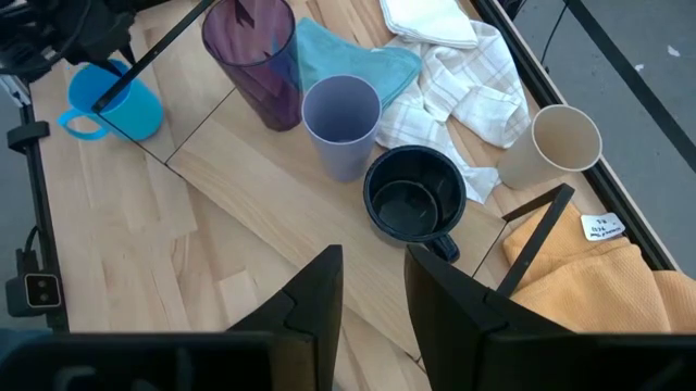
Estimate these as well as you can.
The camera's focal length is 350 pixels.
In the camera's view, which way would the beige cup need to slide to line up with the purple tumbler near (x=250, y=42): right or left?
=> Left
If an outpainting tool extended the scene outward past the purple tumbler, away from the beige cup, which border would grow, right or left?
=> Left
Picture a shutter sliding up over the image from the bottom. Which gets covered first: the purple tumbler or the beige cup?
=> The beige cup
